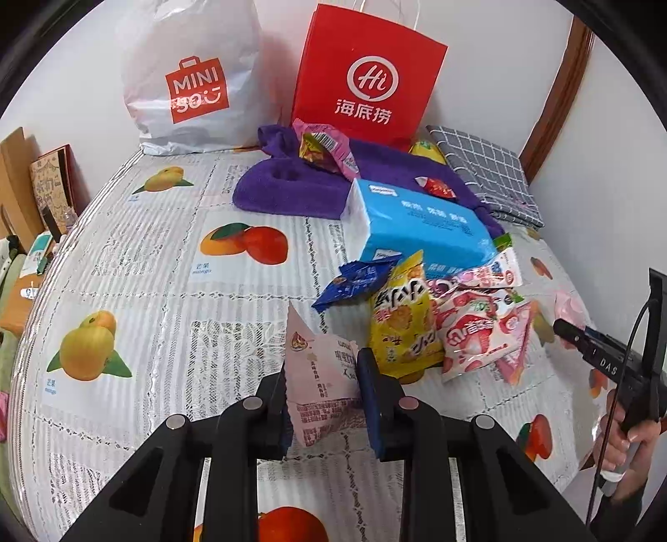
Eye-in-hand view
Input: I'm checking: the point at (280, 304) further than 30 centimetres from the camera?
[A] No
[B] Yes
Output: [A] No
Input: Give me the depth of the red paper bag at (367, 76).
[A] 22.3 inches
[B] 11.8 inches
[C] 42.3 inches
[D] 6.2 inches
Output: [B] 11.8 inches
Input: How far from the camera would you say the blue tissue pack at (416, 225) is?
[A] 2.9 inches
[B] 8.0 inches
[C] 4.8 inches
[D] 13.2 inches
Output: [B] 8.0 inches
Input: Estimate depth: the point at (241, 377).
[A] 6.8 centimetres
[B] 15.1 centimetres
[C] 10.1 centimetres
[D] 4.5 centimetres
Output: [B] 15.1 centimetres
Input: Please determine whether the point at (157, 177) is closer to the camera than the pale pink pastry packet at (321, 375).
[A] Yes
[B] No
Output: [B] No
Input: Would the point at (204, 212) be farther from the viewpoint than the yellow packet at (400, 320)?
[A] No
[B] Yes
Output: [B] Yes
